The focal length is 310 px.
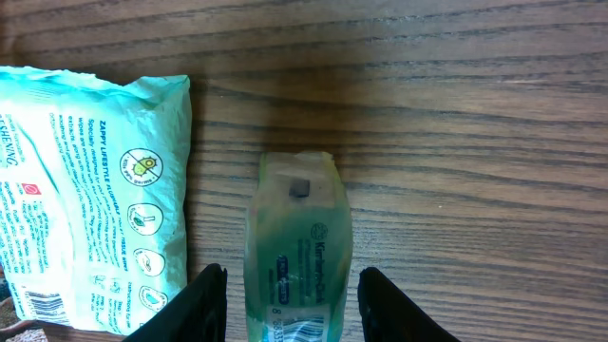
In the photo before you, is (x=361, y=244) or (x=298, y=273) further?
(x=361, y=244)

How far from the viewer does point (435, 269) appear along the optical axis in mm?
131

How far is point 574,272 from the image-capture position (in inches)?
4.93

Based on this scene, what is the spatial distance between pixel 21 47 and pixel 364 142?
0.135 meters

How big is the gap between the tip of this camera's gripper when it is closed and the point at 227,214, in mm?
51

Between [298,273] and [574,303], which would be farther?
[574,303]

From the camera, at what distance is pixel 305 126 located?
11.6 centimetres

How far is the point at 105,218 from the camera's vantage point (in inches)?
4.35

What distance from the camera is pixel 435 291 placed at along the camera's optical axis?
0.135 metres

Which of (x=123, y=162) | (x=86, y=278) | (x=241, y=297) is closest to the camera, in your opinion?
(x=123, y=162)

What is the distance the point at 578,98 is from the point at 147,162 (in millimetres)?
145

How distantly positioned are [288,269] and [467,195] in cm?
8.3

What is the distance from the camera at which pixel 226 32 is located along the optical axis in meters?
0.108

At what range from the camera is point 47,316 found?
130 millimetres

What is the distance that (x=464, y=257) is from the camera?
0.128 metres

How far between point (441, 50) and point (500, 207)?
6.5 centimetres

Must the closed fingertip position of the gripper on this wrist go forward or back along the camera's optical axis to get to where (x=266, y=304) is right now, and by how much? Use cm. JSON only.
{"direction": "back", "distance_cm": 1.8}

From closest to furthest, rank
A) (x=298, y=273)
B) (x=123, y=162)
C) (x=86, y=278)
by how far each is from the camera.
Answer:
1. (x=298, y=273)
2. (x=123, y=162)
3. (x=86, y=278)

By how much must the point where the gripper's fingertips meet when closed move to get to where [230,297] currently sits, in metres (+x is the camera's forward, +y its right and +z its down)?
(0.053, -0.034, 0.027)

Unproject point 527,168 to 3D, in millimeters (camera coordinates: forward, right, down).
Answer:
(113, 84, 0)

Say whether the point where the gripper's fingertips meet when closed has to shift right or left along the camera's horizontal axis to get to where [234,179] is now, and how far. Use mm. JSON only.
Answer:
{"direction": "left", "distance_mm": 27}

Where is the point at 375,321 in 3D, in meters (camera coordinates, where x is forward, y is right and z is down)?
(0.084, 0.020, 0.042)

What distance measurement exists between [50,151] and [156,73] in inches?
1.71

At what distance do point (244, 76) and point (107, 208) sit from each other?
6.8cm

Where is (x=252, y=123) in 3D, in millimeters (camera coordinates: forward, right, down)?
(117, -19, -18)

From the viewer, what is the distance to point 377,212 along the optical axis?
0.410 ft

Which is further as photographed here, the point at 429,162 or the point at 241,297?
the point at 241,297
